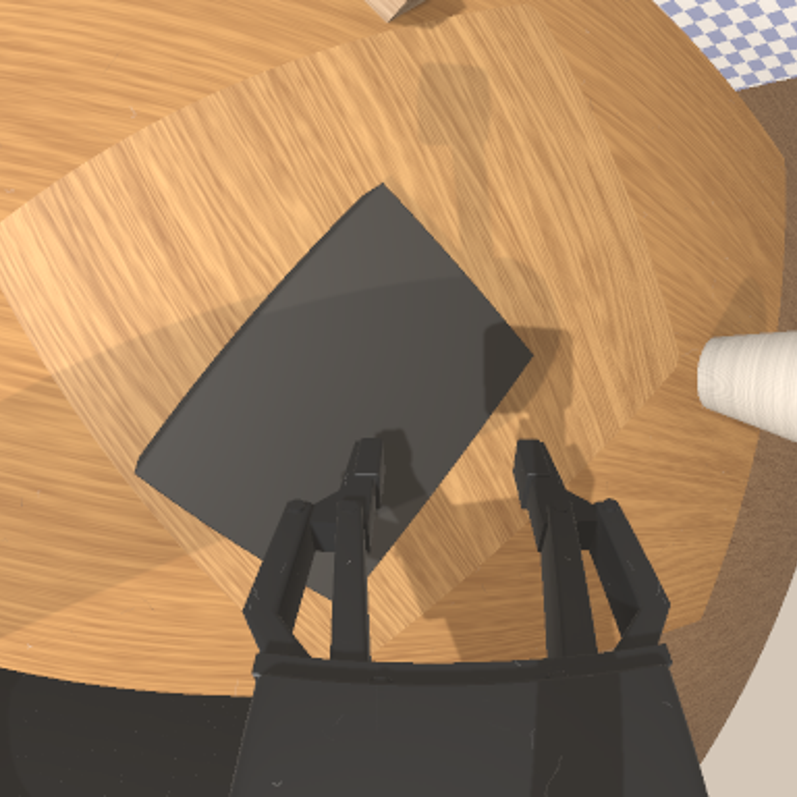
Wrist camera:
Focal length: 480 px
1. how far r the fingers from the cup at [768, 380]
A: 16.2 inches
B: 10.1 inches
B
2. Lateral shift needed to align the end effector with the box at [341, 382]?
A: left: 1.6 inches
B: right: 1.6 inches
A
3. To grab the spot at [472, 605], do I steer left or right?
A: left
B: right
B
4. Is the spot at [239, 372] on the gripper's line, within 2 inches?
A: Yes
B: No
B
